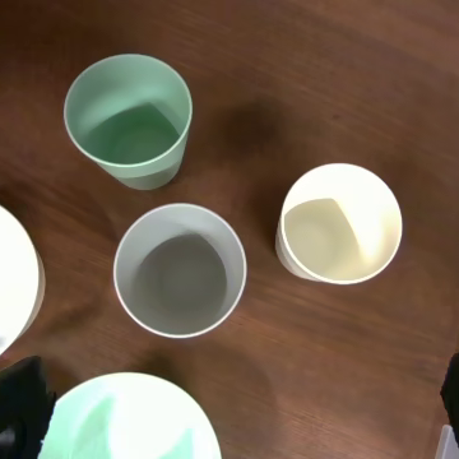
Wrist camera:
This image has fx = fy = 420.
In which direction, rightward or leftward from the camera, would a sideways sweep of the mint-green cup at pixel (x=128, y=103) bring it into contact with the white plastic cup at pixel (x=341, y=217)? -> Rightward
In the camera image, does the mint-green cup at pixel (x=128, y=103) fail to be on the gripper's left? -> No
